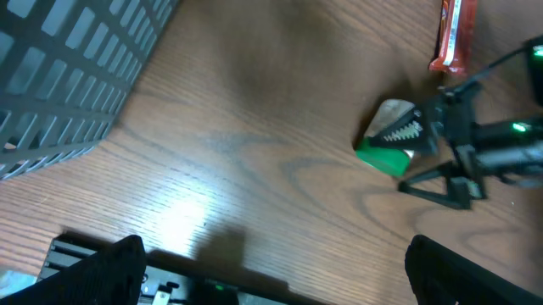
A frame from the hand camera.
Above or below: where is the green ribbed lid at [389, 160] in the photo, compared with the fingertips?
above

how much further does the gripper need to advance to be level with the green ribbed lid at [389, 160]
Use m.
0.23

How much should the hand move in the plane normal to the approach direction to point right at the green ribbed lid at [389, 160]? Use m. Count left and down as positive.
[-0.14, 0.08]

